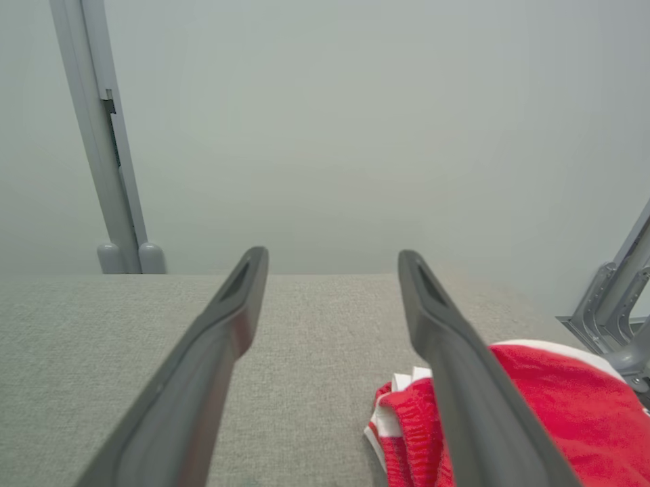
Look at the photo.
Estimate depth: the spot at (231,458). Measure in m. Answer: Its depth is about 0.189 m.
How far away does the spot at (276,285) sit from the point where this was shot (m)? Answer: Somewhere near 0.354 m.
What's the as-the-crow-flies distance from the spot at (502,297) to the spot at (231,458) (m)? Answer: roughly 0.321 m
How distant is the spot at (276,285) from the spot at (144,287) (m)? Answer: Straight line: 0.130 m.
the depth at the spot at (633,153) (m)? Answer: I'd estimate 0.596 m.
